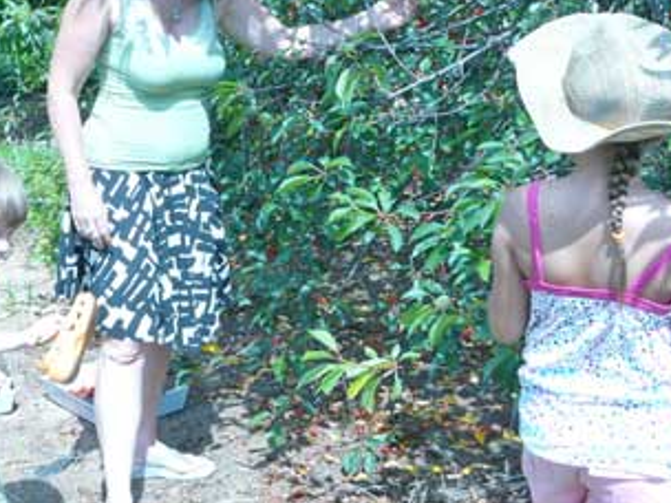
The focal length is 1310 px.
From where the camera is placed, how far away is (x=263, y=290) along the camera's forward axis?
13.7 feet

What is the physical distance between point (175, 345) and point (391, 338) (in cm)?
125

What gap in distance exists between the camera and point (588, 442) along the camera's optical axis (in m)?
2.26

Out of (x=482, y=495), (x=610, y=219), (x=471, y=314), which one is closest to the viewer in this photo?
(x=610, y=219)

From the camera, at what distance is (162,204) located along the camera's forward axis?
335cm

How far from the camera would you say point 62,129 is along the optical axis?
3162 mm

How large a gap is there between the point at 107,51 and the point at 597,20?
1453 mm

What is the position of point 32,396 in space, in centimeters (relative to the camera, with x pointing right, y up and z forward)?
(-106, -50, 457)

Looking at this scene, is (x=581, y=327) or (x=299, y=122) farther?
(x=299, y=122)

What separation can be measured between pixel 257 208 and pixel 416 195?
116 cm

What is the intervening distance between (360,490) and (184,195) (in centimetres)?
101

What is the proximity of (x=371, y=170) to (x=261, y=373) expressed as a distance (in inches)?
52.1

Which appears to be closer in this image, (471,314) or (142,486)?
(471,314)

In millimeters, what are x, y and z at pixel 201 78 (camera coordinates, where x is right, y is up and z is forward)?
(-338, 438, 3281)

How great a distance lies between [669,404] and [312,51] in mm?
1419

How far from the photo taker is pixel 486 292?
3141 mm

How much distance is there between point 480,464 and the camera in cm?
388

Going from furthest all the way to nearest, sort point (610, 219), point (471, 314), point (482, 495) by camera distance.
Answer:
point (482, 495) → point (471, 314) → point (610, 219)

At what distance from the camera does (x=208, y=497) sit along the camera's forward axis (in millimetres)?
3745

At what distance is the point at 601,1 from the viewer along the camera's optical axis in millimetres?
3267

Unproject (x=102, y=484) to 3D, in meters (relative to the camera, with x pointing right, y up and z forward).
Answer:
(-0.68, -0.68, 3.81)

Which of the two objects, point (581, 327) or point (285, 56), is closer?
point (581, 327)

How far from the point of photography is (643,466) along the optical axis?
2.24 meters
